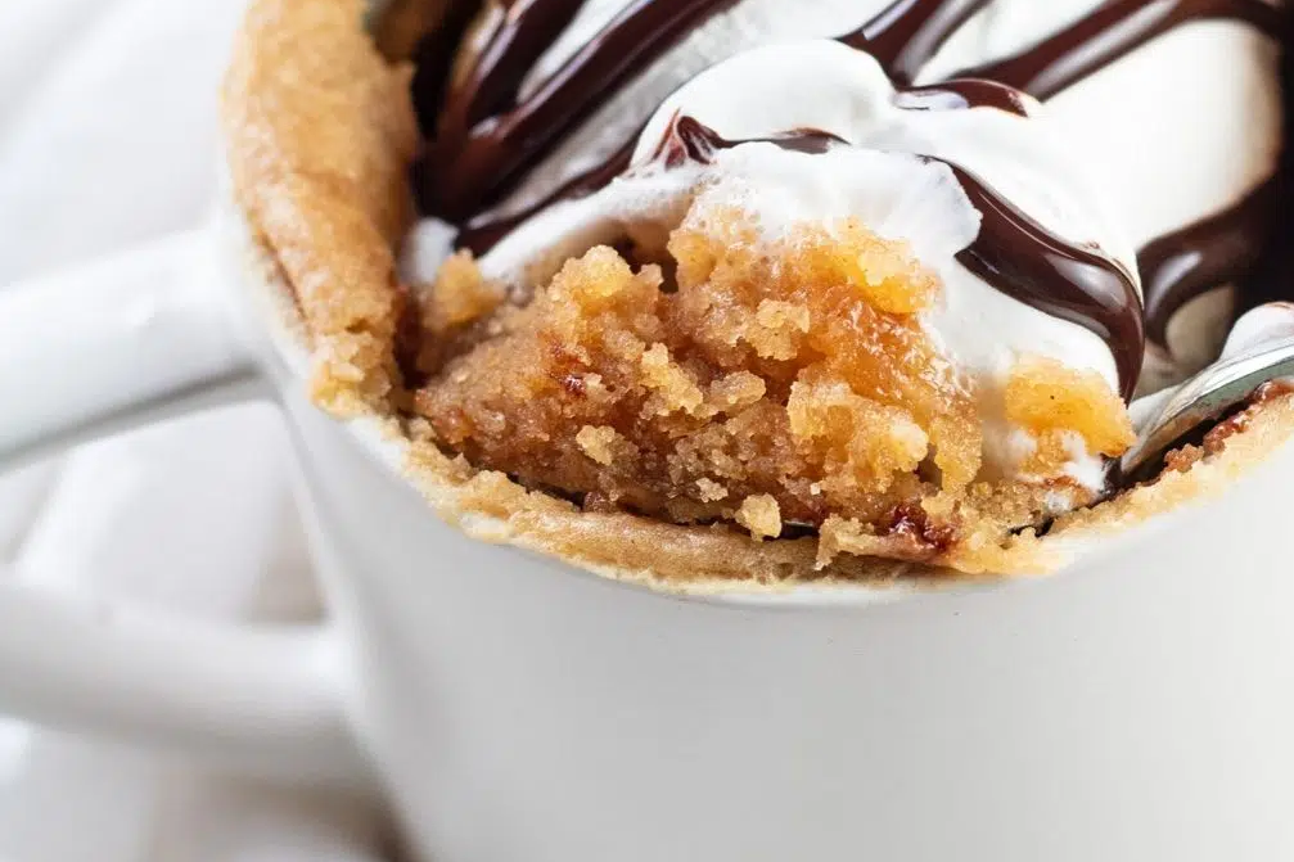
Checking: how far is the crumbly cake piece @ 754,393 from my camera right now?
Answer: 9 inches.
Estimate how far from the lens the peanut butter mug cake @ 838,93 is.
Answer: 10 inches.
